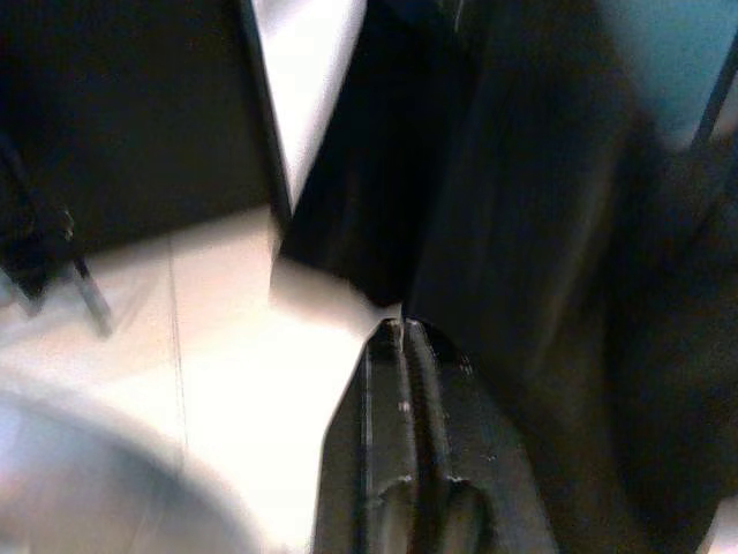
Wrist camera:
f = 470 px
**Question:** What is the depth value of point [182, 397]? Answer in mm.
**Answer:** 932

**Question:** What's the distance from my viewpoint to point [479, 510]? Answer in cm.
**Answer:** 6.0

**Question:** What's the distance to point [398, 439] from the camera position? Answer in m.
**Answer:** 0.066

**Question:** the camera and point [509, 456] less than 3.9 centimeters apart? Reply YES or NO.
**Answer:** NO

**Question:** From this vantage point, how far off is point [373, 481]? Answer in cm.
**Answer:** 6.1

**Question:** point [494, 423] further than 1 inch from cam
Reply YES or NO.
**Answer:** YES

